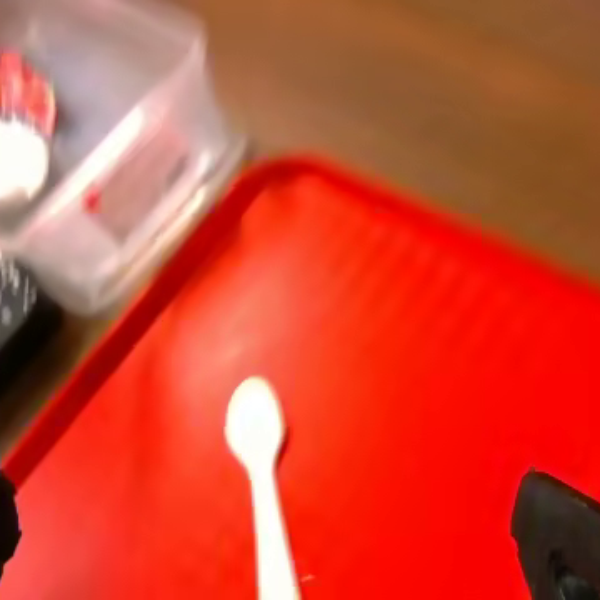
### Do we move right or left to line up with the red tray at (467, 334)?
right

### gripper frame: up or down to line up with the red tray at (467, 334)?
down

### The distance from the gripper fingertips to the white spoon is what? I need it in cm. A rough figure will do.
23

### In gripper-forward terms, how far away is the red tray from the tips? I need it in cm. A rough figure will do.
21

